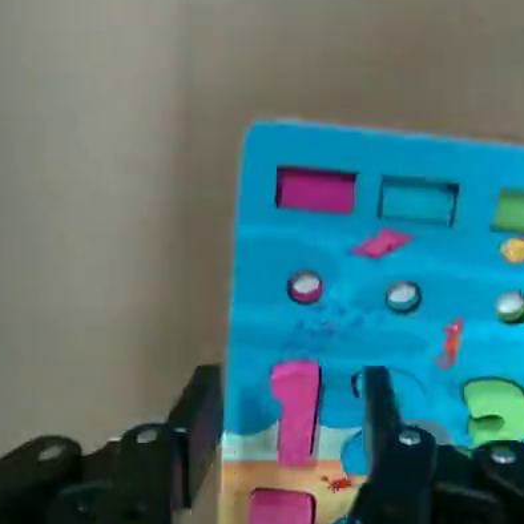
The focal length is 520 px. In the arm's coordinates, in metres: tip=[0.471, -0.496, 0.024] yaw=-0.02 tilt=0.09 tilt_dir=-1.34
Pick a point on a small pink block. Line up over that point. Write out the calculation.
Small pink block: at (279, 512)
Where the gripper would land: (296, 360)
Gap right in the image ≈ -0.007 m
Gap up in the image ≈ -0.059 m
Image right, in the arm's axes = (cos(yaw), sin(yaw)) = (cos(-0.02), sin(-0.02)) = (1.000, -0.020)
Image up, in the arm's axes = (-sin(yaw), cos(yaw)) = (0.020, 1.000)
Move = gap right × image right + gap up × image up = -0.007 × (1.000, -0.020) + (-0.059) × (0.020, 1.000) = (-0.008, -0.059) m
New position = tip + move = (0.471, -0.496) + (-0.008, -0.059) = (0.463, -0.555) m
Distance to move = √((-0.008)² + (-0.059)²) = 0.060 m
Lined up already (within 0.02 m)? 0.060 ≥ 0.02, so no
